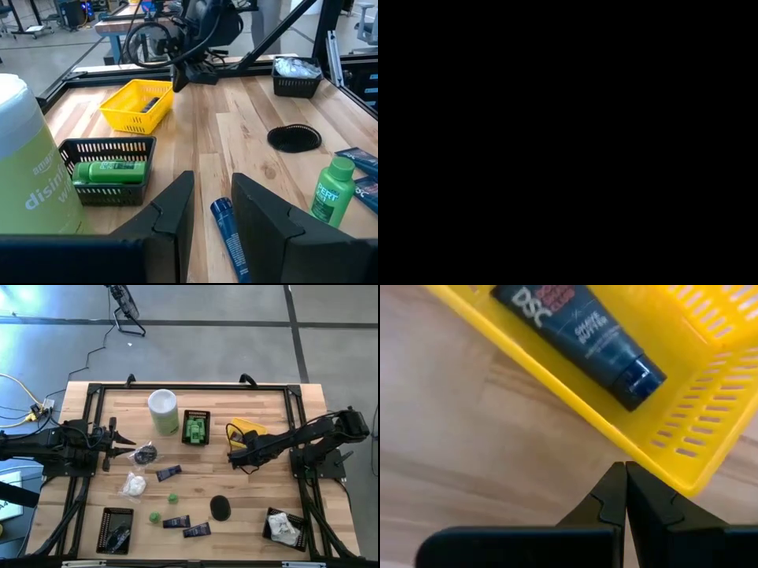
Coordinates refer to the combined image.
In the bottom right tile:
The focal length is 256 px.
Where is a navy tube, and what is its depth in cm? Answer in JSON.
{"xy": [584, 328], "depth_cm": 13.3}
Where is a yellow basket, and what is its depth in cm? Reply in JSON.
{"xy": [717, 395], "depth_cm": 13.9}
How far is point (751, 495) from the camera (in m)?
0.19
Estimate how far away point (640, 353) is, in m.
0.14
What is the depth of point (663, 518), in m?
0.06
